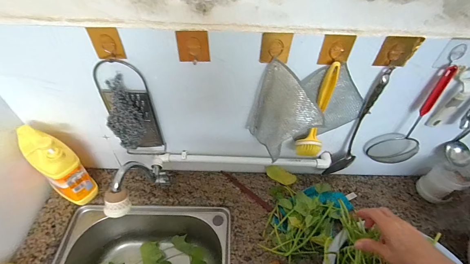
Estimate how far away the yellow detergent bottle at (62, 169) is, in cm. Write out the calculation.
Opposite edges: (20, 125), (92, 200)
True size across the line of sight ≈ 25.1 cm
Apparent size = √((92 − 20)² + (200 − 125)²) = 104 px
Focal length ≈ 250 px
Distance = focal length × true size / apparent size = 250 × 25.1 / 104 = 60.3 cm
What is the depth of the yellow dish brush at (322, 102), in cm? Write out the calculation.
Opposite edges: (334, 61), (310, 156)
True size across the line of sight ≈ 22.1 cm
Apparent size = √((334 − 310)² + (156 − 61)²) = 98 px
Distance = focal length × true size / apparent size = 250 × 22.1 / 98 = 56.4 cm
